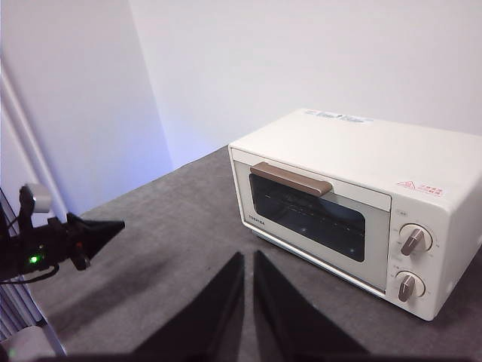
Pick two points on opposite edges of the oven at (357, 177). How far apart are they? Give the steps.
Physical span ≈ 27.0 cm
Opposite edges: (343, 277), (366, 119)
Apparent span = √((366 − 343)² + (277 − 119)²) = 160 px
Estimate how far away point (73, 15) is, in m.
1.204
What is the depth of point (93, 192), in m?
1.473
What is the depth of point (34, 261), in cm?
47.8
